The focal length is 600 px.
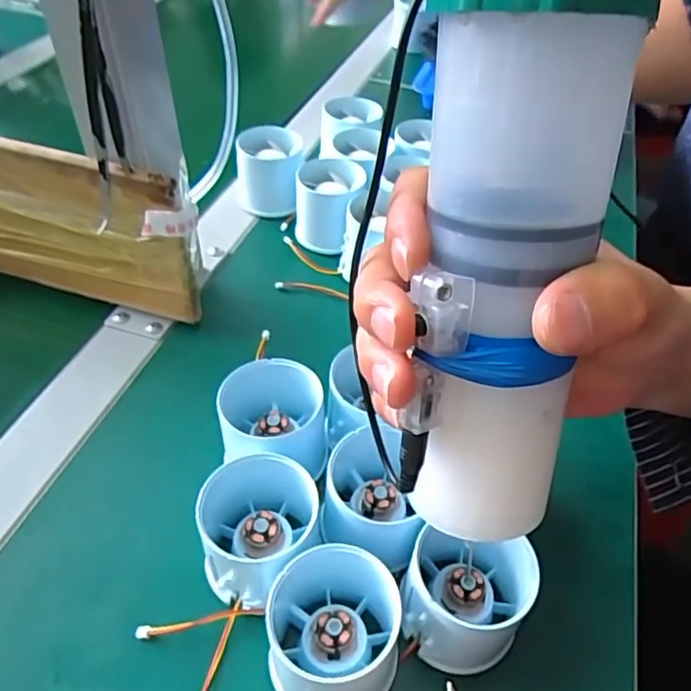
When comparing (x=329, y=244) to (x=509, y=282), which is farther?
(x=329, y=244)

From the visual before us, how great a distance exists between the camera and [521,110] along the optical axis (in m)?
0.151

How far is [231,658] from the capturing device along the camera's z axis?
0.267m

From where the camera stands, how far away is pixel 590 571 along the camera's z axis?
0.984ft

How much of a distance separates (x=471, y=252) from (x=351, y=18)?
0.525 meters

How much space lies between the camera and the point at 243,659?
267mm

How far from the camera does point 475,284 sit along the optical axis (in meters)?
0.173

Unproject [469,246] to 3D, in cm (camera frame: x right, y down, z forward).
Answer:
(3.6, -2.8, 17.0)

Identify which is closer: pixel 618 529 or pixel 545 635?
pixel 545 635

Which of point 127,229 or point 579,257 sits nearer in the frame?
point 579,257

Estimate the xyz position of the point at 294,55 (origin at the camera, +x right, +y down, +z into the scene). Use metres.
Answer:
(-0.150, -0.853, 1.757)

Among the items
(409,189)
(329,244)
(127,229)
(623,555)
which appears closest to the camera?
(409,189)

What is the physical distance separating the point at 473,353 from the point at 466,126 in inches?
2.56

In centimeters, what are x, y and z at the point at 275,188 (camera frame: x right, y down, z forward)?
(-5.4, -12.4, 47.2)

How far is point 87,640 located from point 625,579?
0.837 feet

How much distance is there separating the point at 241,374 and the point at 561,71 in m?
0.216

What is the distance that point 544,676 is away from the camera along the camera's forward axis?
0.264m

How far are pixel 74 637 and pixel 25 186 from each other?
0.248 meters

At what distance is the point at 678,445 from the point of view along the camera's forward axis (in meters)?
0.330

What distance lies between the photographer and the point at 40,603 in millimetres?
280

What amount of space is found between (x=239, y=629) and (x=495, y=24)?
0.256m

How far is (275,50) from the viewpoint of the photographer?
1718mm

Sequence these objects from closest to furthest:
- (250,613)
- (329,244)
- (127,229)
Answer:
1. (250,613)
2. (127,229)
3. (329,244)
